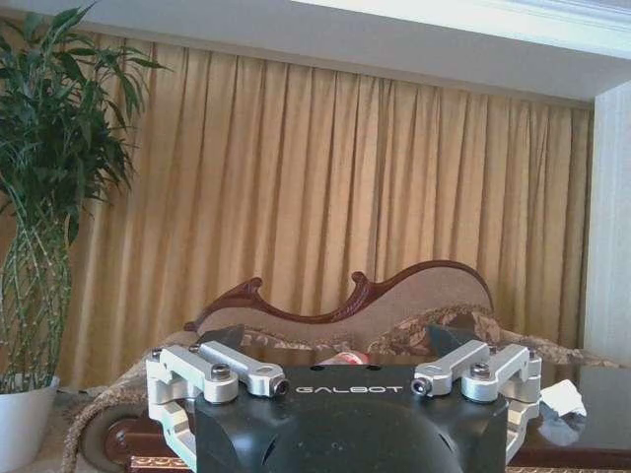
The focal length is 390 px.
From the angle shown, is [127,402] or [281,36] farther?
[281,36]

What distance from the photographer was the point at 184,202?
2537 millimetres

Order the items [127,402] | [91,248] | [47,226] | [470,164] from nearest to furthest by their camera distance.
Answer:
[127,402], [47,226], [91,248], [470,164]

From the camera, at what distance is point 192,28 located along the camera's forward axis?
7.373 feet

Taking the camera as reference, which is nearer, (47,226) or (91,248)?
(47,226)

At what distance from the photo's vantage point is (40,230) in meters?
1.778

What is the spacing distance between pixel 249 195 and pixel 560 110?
2456mm

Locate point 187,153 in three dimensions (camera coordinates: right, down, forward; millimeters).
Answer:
(-847, -577, 2548)

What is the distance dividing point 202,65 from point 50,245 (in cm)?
150.6

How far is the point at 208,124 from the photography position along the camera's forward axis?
257.4 cm

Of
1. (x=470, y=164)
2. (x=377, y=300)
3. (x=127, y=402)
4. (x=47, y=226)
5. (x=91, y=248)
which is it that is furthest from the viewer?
(x=470, y=164)

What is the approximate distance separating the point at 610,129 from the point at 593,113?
697mm

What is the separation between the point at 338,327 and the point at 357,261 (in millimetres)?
678

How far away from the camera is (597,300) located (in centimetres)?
237.8

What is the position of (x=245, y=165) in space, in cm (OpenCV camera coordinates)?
(-47.4, -50.8, 260.0)

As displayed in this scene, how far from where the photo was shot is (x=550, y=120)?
9.737 ft

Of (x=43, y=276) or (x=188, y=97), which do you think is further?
(x=188, y=97)

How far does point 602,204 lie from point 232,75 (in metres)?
2.529

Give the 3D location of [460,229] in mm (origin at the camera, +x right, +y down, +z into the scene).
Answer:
(1048, -86, 2821)

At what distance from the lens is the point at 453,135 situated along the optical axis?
9.336 ft

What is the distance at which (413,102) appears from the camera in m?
2.812

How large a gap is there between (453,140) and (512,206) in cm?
66.5

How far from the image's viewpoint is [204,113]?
8.456 feet
